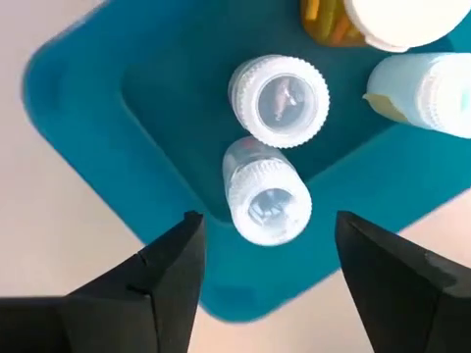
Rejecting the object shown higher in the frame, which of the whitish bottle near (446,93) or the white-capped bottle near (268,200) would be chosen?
The white-capped bottle.
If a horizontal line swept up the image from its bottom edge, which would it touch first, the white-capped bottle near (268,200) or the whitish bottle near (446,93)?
The white-capped bottle.
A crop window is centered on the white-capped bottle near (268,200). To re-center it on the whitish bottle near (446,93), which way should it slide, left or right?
Right.
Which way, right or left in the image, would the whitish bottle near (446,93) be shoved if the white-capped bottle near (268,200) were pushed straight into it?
Right.
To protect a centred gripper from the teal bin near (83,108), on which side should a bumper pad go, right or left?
Left.
